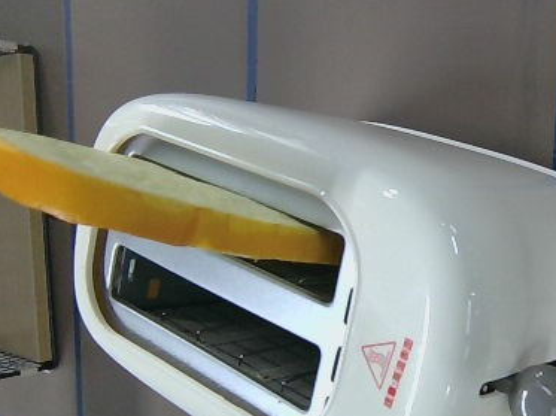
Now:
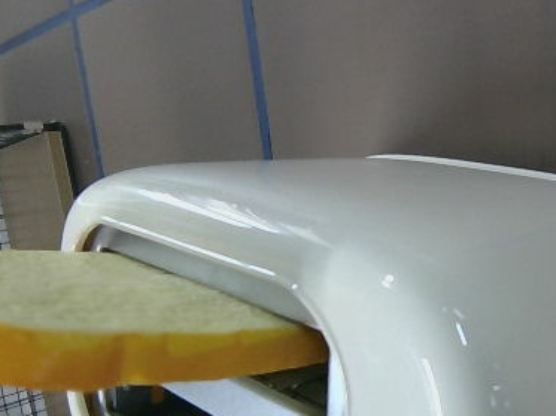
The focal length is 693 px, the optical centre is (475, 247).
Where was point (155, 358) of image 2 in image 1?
[219, 231]
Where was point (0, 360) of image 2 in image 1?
[113, 208]
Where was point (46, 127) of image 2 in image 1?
[20, 49]
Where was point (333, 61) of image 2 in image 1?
[328, 35]
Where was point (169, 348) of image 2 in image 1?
[229, 225]
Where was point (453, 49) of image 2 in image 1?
[440, 43]
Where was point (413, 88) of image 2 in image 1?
[399, 69]
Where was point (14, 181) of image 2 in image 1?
out of view
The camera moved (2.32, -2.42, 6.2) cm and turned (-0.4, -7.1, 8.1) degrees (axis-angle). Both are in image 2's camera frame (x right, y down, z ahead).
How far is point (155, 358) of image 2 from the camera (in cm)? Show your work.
Same point in image 1: (219, 231)
Lens distortion: small
With the camera's turn undone = (219, 231) rotated by (0.4, 7.1, -8.1) degrees = (312, 256)
Shift in x = 312 − 155 = 157 px
Pixels from centre = 312 − 475 = -163 px
Depth = (focal length × move right − pixels from centre × move ahead) ÷ shift = (693 × 2.32 − (-163) × 6.2) ÷ 157 = (1607.76 − (-1010.6)) ÷ 157 = 2618.36 ÷ 157 = 16.7 cm
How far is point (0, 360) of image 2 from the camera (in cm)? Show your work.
Same point in image 1: (113, 208)
Lens distortion: small
With the camera's turn undone = (113, 208) rotated by (0.4, 7.1, -8.1) degrees = (214, 248)
Shift in x = 214 − 0 = 214 px
Pixels from centre = 214 − 475 = -261 px
Depth = (focal length × move right − pixels from centre × move ahead) ÷ shift = (693 × 2.32 − (-261) × 6.2) ÷ 214 = (1607.76 − (-1618.2)) ÷ 214 = 3225.96 ÷ 214 = 15.1 cm
